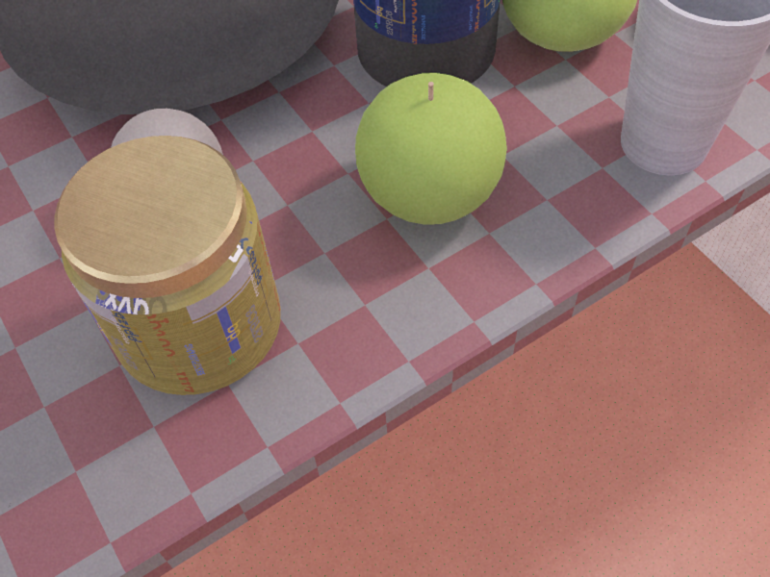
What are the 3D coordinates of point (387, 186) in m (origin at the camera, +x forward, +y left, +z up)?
(0.434, -0.001, 0.051)

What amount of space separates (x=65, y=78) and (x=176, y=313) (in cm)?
24.3

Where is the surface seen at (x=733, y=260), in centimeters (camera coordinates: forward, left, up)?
(120.9, -48.4, 3.9)

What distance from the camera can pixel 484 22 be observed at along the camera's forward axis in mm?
501

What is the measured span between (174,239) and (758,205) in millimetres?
951

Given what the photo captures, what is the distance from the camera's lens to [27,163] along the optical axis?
1.677ft

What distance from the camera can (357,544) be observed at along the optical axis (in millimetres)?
1048

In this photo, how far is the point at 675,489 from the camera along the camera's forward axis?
3.512 feet

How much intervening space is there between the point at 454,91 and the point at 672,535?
787 mm

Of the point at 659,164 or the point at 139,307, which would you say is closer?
the point at 139,307

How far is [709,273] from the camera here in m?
1.241

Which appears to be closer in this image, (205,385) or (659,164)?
(205,385)

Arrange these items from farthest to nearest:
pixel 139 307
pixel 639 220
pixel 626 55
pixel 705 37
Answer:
pixel 626 55
pixel 639 220
pixel 705 37
pixel 139 307

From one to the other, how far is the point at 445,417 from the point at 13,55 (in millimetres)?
745

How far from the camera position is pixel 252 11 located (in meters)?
0.572

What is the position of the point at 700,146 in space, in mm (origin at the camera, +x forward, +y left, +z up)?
(468, -169, 76)

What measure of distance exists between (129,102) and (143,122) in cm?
7.6

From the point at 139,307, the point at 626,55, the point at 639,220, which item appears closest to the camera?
the point at 139,307

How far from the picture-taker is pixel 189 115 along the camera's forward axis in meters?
0.457

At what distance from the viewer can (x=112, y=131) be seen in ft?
1.716

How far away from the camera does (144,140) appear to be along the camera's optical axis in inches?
15.00

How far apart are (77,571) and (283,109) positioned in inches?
11.21

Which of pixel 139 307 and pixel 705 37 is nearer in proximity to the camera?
pixel 139 307
